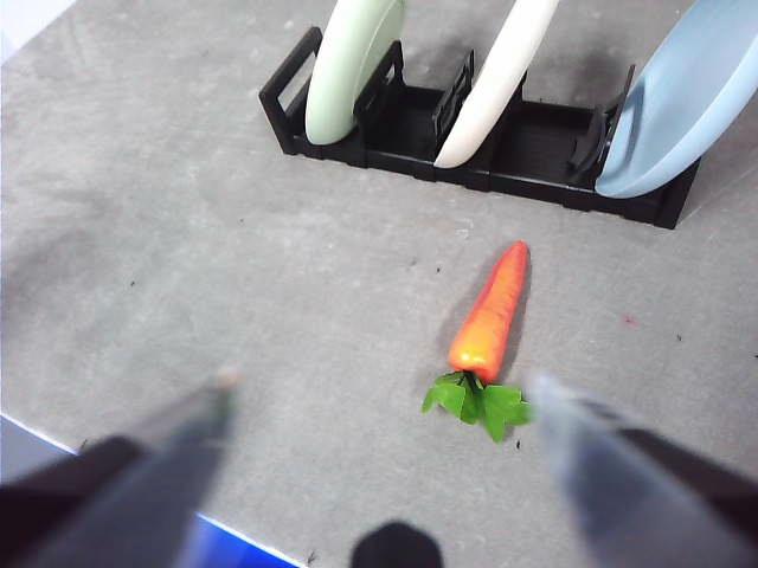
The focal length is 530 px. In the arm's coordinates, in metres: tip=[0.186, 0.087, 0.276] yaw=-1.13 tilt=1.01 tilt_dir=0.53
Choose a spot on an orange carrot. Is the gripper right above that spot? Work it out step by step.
Orange carrot: at (490, 315)
Where the gripper would land: (438, 562)
Error right in the image ≈ 0.050 m
Error up in the image ≈ 0.161 m
Image right, in the arm's axes = (cos(yaw), sin(yaw)) = (cos(-1.13), sin(-1.13)) = (0.427, -0.904)
Image up, in the arm's axes = (-sin(yaw), cos(yaw)) = (0.904, 0.427)
Move = error right × image right + error up × image up = 0.050 × (0.427, -0.904) + 0.161 × (0.904, 0.427) = (0.167, 0.024) m
Target = tip + move = (0.186, 0.087) + (0.167, 0.024) = (0.353, 0.111) m
Distance to move = √(0.167² + 0.024²) = 0.169 m
Lined up (within 0.02 m)? 0.169 ≥ 0.02, so no
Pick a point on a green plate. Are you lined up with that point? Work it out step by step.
Green plate: at (352, 65)
Where the gripper would land: (438, 562)
Error right in the image ≈ -0.047 m
Error up in the image ≈ 0.344 m
Image right, in the arm's axes = (cos(yaw), sin(yaw)) = (cos(-1.13), sin(-1.13)) = (0.427, -0.904)
Image up, in the arm's axes = (-sin(yaw), cos(yaw)) = (0.904, 0.427)
Move = error right × image right + error up × image up = -0.047 × (0.427, -0.904) + 0.344 × (0.904, 0.427) = (0.291, 0.189) m
Target = tip + move = (0.186, 0.087) + (0.291, 0.189) = (0.477, 0.276) m
Distance to move = √(0.291² + 0.189²) = 0.347 m
Lined up (within 0.02 m)? 0.347 ≥ 0.02, so no
